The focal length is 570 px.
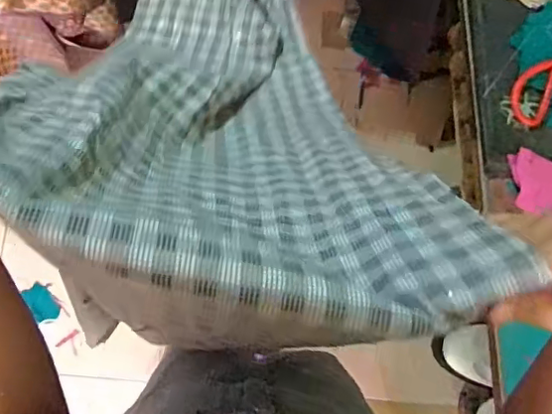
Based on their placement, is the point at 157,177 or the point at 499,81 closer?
the point at 157,177

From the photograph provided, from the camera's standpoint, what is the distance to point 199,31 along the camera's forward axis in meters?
0.664

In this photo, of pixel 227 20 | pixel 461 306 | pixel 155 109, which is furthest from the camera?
pixel 227 20

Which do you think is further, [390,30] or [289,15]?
[390,30]

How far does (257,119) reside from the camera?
564 millimetres

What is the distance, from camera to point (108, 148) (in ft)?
1.216

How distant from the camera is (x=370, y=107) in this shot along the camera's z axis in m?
1.457

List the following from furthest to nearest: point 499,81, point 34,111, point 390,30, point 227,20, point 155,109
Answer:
1. point 390,30
2. point 499,81
3. point 227,20
4. point 155,109
5. point 34,111

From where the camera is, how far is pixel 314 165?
0.459m

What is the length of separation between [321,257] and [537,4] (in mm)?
681

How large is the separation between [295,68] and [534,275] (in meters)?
0.405

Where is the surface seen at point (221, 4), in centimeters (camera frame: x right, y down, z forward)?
(-6.7, -24.8, 67.0)

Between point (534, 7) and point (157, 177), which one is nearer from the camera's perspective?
point (157, 177)

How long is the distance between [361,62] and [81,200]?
49.02 inches

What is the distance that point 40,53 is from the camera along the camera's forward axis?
111.6cm

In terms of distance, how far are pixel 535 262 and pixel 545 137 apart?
1.904ft

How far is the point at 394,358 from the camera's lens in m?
1.438

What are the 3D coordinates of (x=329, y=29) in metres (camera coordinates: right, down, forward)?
(0.136, -0.467, 1.463)

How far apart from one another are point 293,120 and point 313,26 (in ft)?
3.233

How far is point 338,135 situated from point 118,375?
3.214 ft

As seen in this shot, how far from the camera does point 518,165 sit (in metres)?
0.782

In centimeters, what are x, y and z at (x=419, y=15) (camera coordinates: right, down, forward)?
(25.9, -35.0, 102.6)

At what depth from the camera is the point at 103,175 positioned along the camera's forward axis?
0.351 meters
